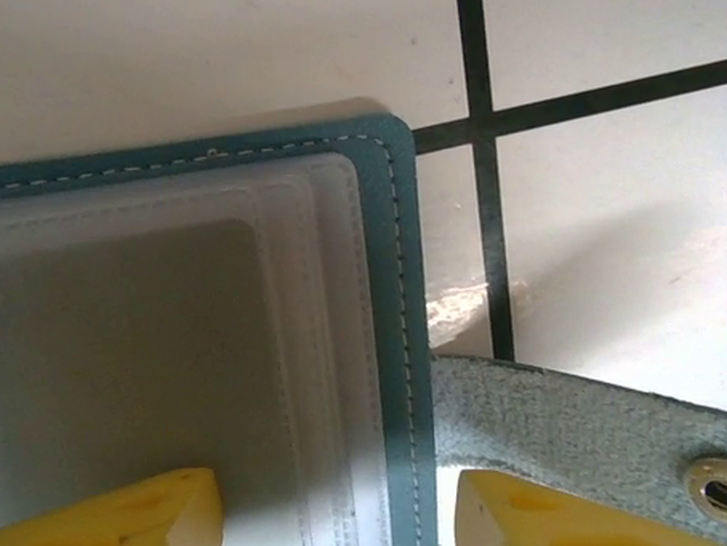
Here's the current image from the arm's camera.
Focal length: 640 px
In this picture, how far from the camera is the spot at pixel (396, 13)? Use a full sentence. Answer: The z-distance from the camera to the spot at pixel (396, 13) is 8.8 cm.
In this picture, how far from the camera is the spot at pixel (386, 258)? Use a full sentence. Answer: The z-distance from the camera to the spot at pixel (386, 258) is 9.6 cm.
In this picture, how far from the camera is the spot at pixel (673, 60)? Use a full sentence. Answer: The z-distance from the camera to the spot at pixel (673, 60) is 10.3 cm.
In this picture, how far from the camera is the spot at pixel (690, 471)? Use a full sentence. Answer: The z-distance from the camera to the spot at pixel (690, 471) is 8.5 cm.
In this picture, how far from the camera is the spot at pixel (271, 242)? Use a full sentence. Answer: The z-distance from the camera to the spot at pixel (271, 242) is 8.9 cm.
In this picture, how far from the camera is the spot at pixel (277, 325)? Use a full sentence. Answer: The z-distance from the camera to the spot at pixel (277, 325) is 9.2 cm.
